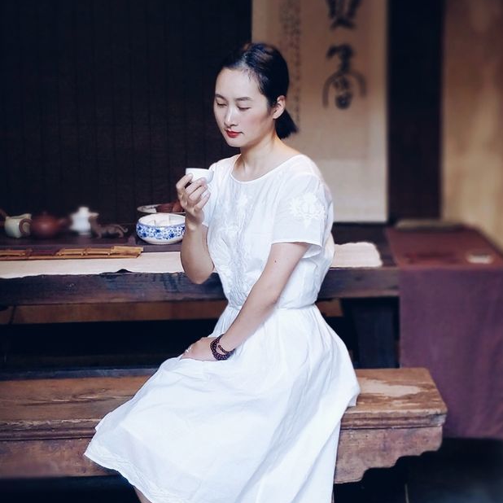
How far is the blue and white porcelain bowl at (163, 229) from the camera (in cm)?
320.5
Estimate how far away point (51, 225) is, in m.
3.295
